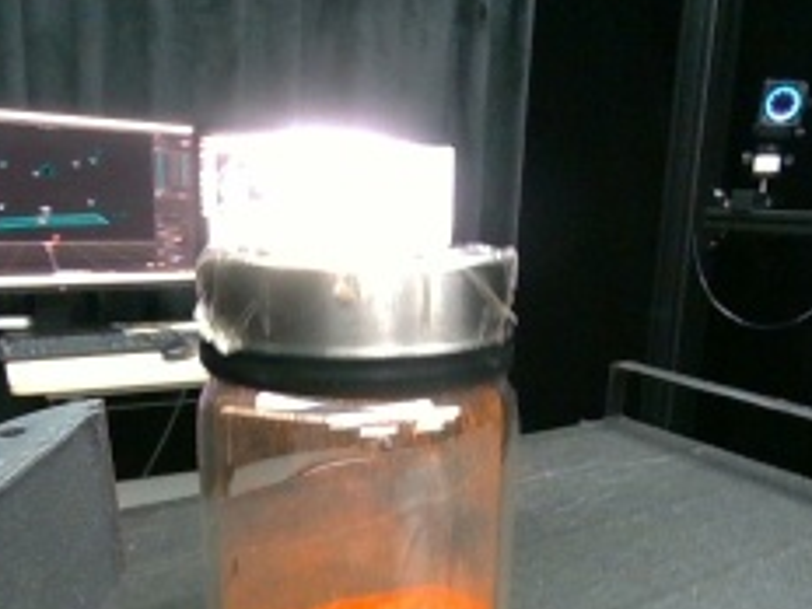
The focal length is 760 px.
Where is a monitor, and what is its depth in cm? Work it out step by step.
Pixel: (40, 201)
Edge pixels: (36, 113), (36, 288)
Size in the image = 288 - 113 = 175 px
Actual size: about 33.0 cm
Distance from the camera = focal length * actual size / size in the image = 760 * 33.0 / 175 = 143.3 cm
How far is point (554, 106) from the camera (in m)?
1.640
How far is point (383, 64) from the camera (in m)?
2.031
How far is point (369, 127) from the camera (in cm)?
204.2
